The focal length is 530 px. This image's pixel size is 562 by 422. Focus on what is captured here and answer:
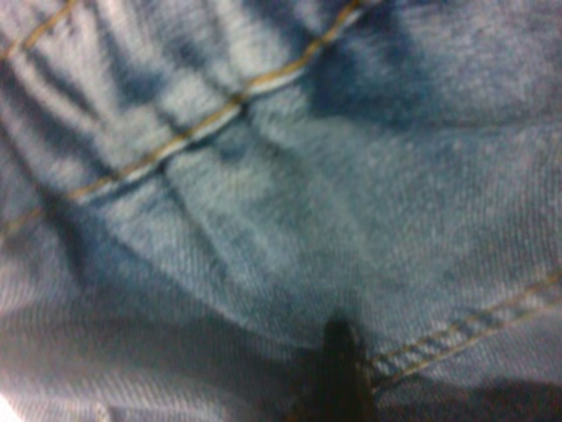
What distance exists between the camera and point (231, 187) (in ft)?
0.378

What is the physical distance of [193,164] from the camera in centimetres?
11.6

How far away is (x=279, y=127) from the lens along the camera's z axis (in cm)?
11.3
